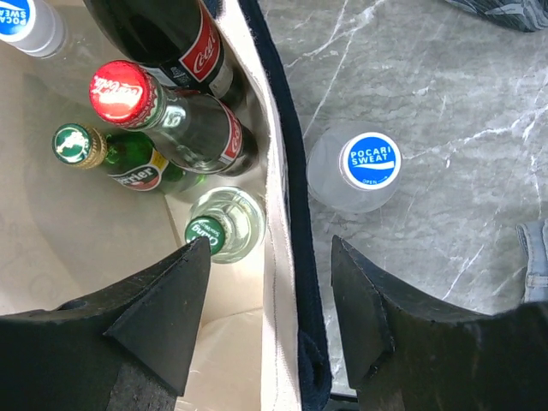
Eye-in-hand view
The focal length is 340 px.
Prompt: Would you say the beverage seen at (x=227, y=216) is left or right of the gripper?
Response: left

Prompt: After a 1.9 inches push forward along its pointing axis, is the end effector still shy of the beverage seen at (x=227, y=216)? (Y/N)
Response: Y

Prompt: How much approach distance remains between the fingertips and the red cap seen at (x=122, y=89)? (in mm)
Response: 43 millimetres

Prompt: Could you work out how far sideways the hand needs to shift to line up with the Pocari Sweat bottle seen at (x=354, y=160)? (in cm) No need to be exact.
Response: right 4 centimetres

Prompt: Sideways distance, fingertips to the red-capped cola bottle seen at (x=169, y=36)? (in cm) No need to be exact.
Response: left 6 centimetres

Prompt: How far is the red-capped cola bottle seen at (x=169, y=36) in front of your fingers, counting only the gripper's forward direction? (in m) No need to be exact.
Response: 0.12 metres

